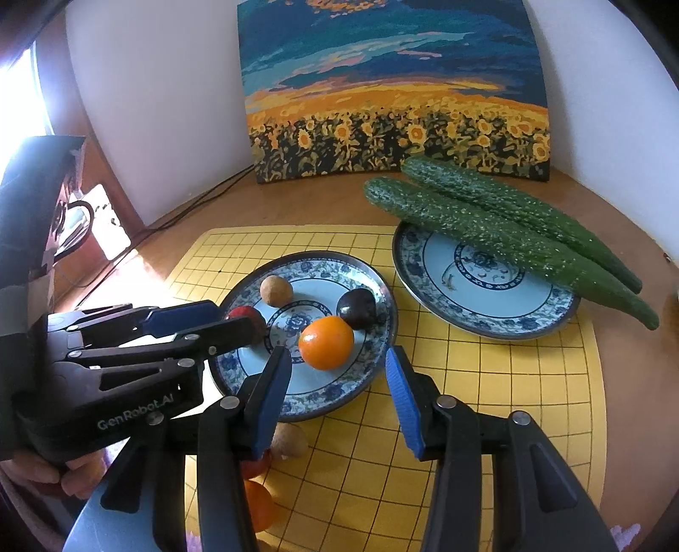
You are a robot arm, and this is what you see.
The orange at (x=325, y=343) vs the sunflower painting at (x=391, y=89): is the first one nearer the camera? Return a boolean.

True

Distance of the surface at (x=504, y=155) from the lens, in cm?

29.2 centimetres

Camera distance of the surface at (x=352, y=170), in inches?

14.6 inches

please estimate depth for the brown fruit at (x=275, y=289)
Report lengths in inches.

7.8 inches

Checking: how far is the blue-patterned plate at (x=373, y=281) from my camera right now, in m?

0.200 metres

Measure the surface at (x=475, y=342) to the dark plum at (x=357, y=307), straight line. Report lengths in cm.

8.8 centimetres

